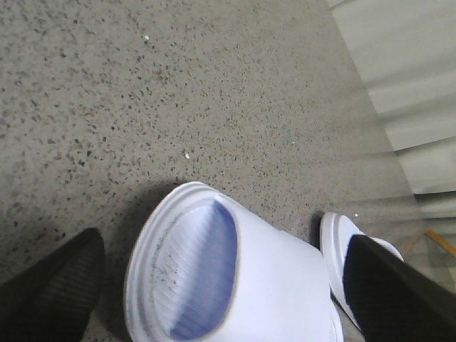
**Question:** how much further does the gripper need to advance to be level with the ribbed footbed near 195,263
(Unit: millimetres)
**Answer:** 60

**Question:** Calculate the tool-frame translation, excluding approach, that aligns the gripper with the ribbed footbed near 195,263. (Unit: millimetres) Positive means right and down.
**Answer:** [-16, 48]

